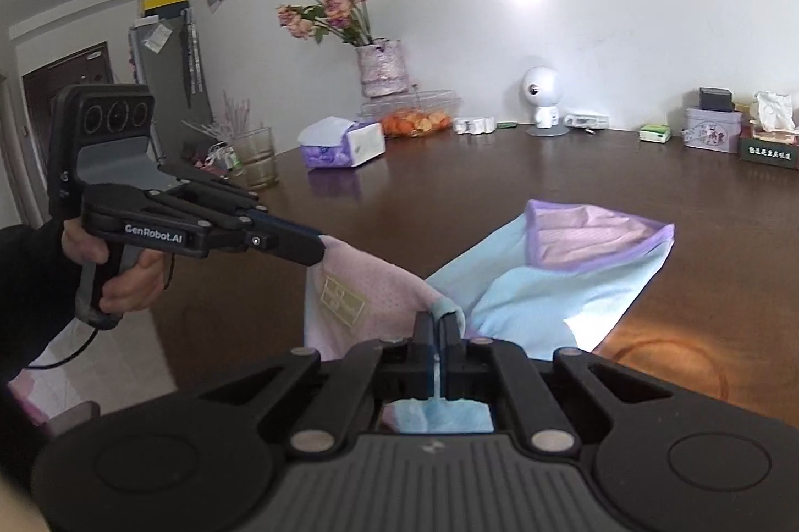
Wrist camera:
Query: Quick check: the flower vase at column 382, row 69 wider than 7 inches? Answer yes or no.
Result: no
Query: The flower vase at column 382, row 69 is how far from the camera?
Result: 40.4 inches
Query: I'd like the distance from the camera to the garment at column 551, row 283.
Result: 11.3 inches
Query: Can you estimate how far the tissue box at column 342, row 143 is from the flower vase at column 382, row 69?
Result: 16.0 inches
